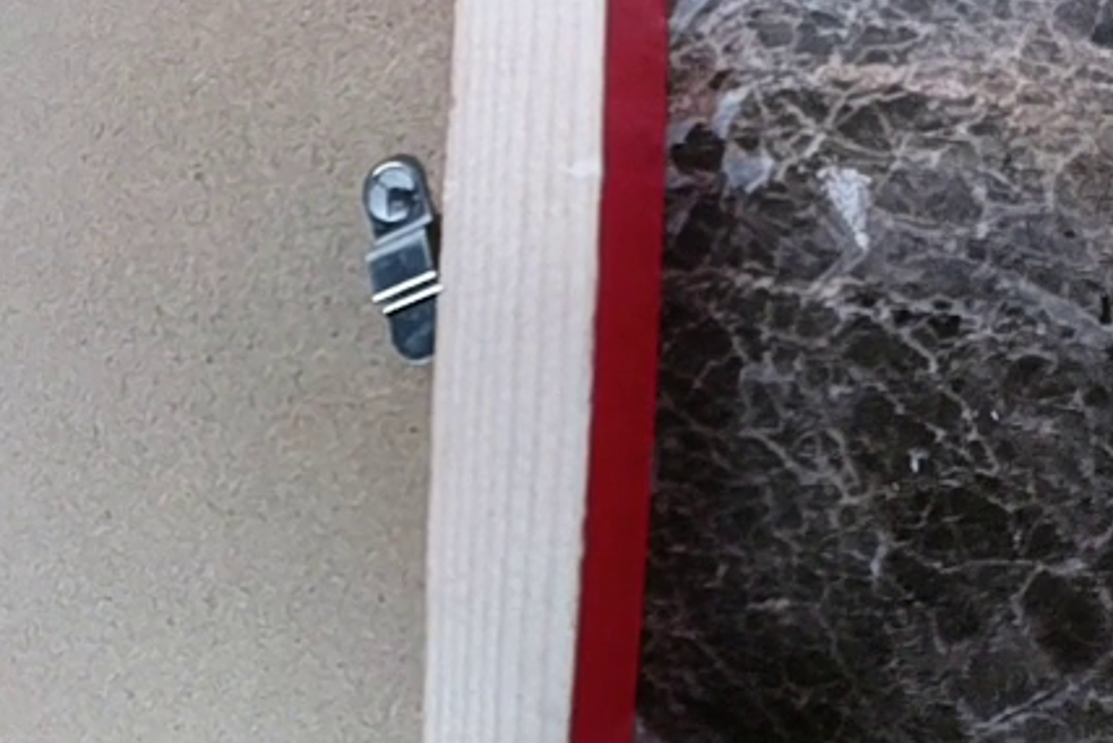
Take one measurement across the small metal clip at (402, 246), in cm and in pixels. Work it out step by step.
Actual size ≈ 2.4 cm
Edge pixels: (395, 157), (412, 360)
Apparent size = sqrt((412 - 395)^2 + (360 - 157)^2) = 204 px
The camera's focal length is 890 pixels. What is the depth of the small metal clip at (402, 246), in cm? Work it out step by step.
Distance = focal length * actual size / apparent size = 890 * 2.4 / 204 = 10.5 cm
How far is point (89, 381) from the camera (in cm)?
12.6
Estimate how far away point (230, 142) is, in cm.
11.3
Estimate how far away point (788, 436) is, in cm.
8.9
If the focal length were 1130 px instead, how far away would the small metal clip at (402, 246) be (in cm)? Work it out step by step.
Distance = focal length * actual size / apparent size = 1130 * 2.4 / 204 = 13.3 cm
